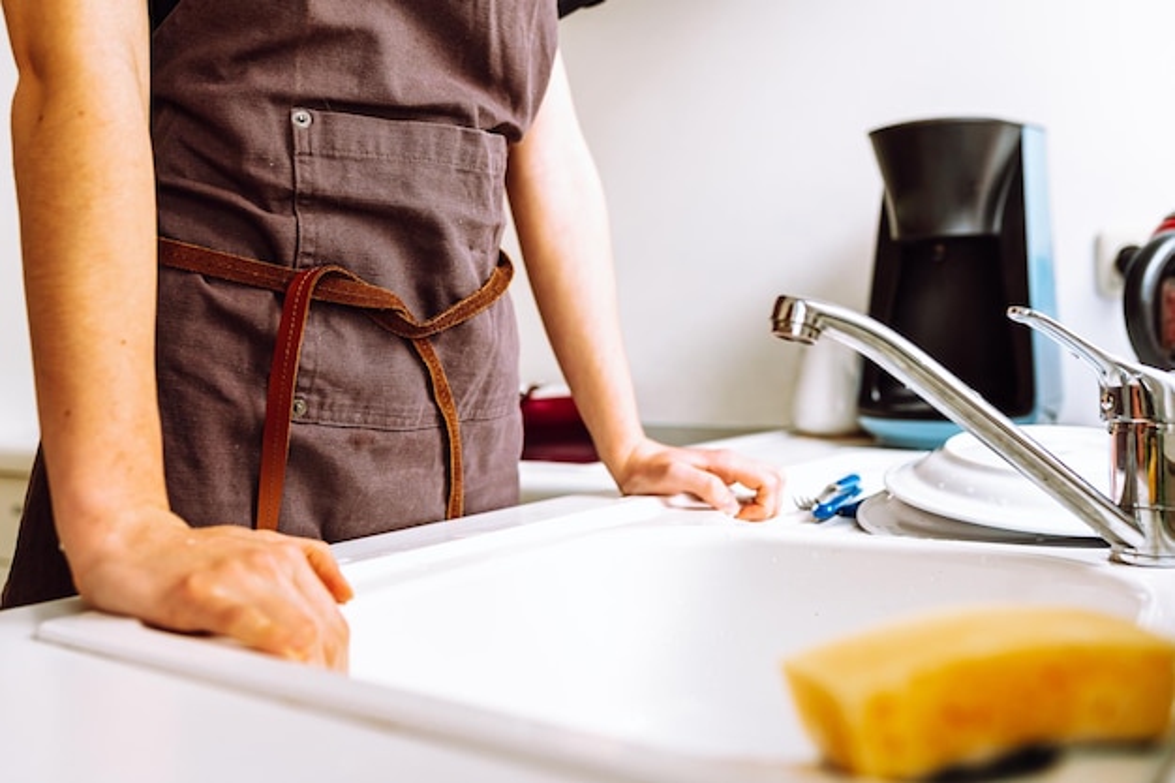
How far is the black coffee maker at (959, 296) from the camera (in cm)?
125.7
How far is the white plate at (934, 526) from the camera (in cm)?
78.2
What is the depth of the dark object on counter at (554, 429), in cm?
145.4
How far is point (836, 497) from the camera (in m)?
0.88
